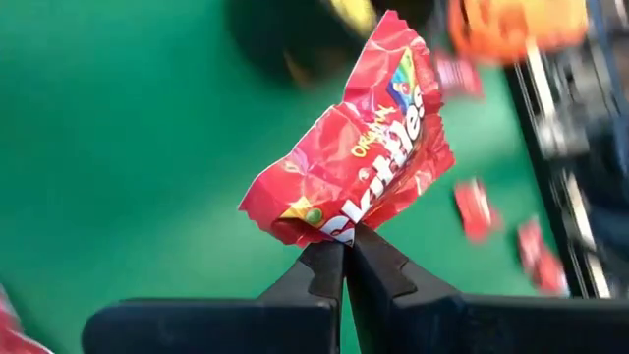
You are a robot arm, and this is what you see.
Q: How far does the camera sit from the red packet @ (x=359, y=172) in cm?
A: 9.2
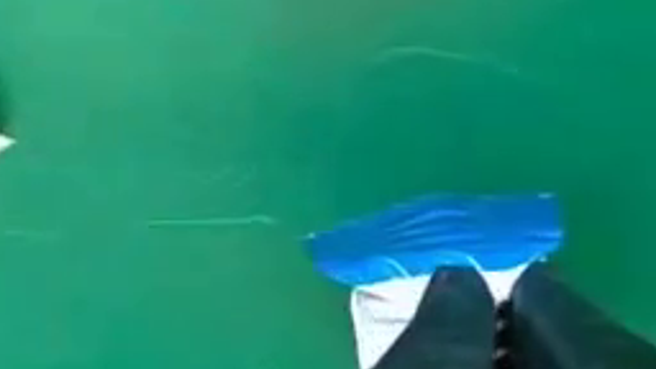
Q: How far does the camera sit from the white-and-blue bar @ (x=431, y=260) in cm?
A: 10.7
